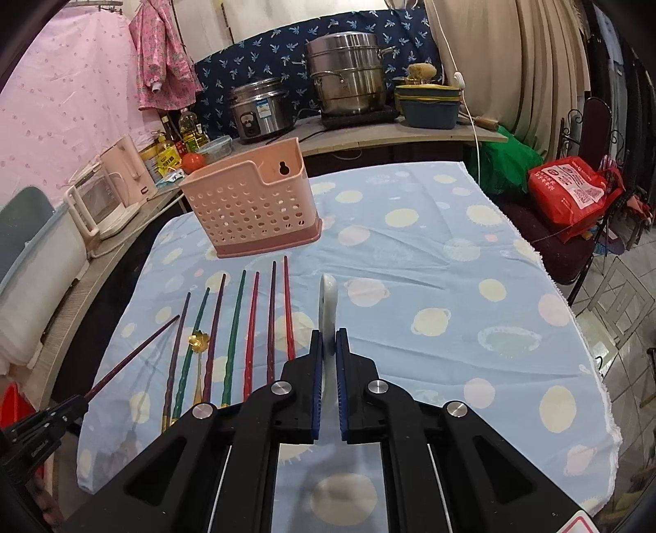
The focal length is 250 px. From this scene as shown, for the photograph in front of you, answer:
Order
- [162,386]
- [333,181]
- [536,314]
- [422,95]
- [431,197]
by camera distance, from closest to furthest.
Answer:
[536,314]
[162,386]
[431,197]
[333,181]
[422,95]

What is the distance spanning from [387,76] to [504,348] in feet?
3.967

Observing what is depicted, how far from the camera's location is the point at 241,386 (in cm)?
23.2

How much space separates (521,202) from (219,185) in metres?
1.030

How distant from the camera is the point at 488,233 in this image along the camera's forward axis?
31.2 centimetres

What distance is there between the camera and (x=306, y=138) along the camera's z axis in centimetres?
77.5

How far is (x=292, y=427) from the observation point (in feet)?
0.199

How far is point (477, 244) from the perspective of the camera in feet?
0.991

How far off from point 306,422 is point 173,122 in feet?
4.791

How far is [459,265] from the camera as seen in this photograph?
0.929 ft

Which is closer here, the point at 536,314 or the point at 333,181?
the point at 536,314

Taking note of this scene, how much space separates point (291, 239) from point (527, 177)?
0.916 meters

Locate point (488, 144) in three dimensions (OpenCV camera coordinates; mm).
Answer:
(571, -475, 694)

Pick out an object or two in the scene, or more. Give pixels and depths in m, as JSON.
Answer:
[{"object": "white spoon", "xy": [328, 304], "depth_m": 0.120}]

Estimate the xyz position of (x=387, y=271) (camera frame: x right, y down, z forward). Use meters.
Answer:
(0.069, -0.005, 0.304)

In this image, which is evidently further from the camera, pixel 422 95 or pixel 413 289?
pixel 422 95

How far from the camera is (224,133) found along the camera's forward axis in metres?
1.172

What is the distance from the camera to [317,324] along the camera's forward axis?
0.271 metres
